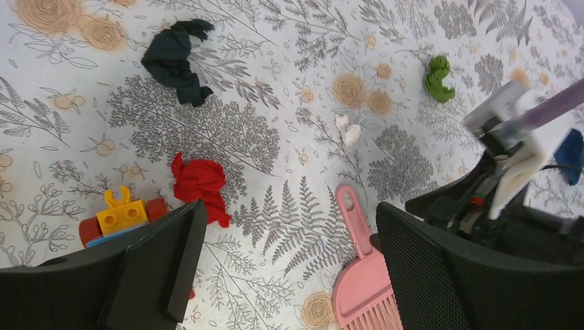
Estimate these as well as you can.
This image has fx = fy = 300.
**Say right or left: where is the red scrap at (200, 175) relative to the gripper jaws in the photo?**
Left.

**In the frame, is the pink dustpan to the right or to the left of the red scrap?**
Right.

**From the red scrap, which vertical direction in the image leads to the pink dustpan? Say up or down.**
Down.

